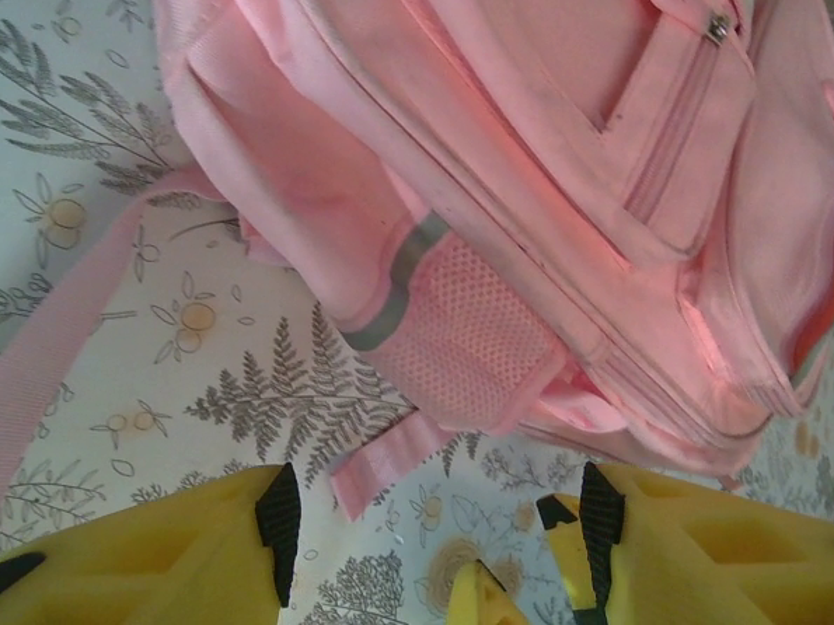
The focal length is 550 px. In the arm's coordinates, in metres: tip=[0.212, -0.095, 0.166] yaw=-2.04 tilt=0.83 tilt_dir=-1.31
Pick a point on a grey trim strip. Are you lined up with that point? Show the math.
Grey trim strip: at (431, 231)
Where the gripper would land if lowered vertically: (189, 399)
Error right in the image ≈ 0.050 m
Error up in the image ≈ 0.058 m
Image right, in the arm's axes = (cos(yaw), sin(yaw)) = (cos(-2.04), sin(-2.04)) = (-0.452, -0.892)
Image up, in the arm's axes = (-sin(yaw), cos(yaw)) = (0.892, -0.452)
Move = error right × image right + error up × image up = 0.050 × (-0.452, -0.892) + 0.058 × (0.892, -0.452) = (0.029, -0.071) m
Goal = tip + move = (0.212, -0.095) + (0.029, -0.071) = (0.241, -0.166) m
Length of the move = √(0.029² + (-0.071)²) = 0.077 m
Lined up (within 0.02 m)? 0.077 ≥ 0.02, so no
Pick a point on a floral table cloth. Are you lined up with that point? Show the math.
Floral table cloth: at (212, 372)
Where the gripper would land if lowered vertically: (189, 399)
Error right in the image ≈ 0.009 m
Error up in the image ≈ 0.010 m
Image right, in the arm's axes = (cos(yaw), sin(yaw)) = (cos(-2.04), sin(-2.04)) = (-0.452, -0.892)
Image up, in the arm's axes = (-sin(yaw), cos(yaw)) = (0.892, -0.452)
Move = error right × image right + error up × image up = 0.009 × (-0.452, -0.892) + 0.010 × (0.892, -0.452) = (0.005, -0.013) m
Goal = tip + move = (0.212, -0.095) + (0.005, -0.013) = (0.217, -0.108) m
Length of the move = √(0.005² + (-0.013)²) = 0.014 m
Lined up (within 0.02 m)? 0.014 < 0.02, so yes
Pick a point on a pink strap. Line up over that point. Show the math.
Pink strap: at (16, 390)
Where the gripper would land if lowered vertically: (189, 399)
Error right in the image ≈ -0.055 m
Error up in the image ≈ 0.008 m
Image right, in the arm's axes = (cos(yaw), sin(yaw)) = (cos(-2.04), sin(-2.04)) = (-0.452, -0.892)
Image up, in the arm's axes = (-sin(yaw), cos(yaw)) = (0.892, -0.452)
Move = error right × image right + error up × image up = -0.055 × (-0.452, -0.892) + 0.008 × (0.892, -0.452) = (0.032, 0.045) m
Goal = tip + move = (0.212, -0.095) + (0.032, 0.045) = (0.244, -0.050) m
Length of the move = √(0.032² + 0.045²) = 0.055 m
Lined up before the move (within 0.02 m)? 0.055 ≥ 0.02, so no
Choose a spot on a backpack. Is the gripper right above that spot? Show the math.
Backpack: at (564, 187)
Where the gripper would land if lowered vertically: (189, 399)
Error right in the image ≈ 0.077 m
Error up in the image ≈ 0.070 m
Image right, in the arm's axes = (cos(yaw), sin(yaw)) = (cos(-2.04), sin(-2.04)) = (-0.452, -0.892)
Image up, in the arm's axes = (-sin(yaw), cos(yaw)) = (0.892, -0.452)
Move = error right × image right + error up × image up = 0.077 × (-0.452, -0.892) + 0.070 × (0.892, -0.452) = (0.028, -0.100) m
Goal = tip + move = (0.212, -0.095) + (0.028, -0.100) = (0.240, -0.195) m
Length of the move = √(0.028² + (-0.100)²) = 0.104 m
Lined up (within 0.02 m)? 0.104 ≥ 0.02, so no
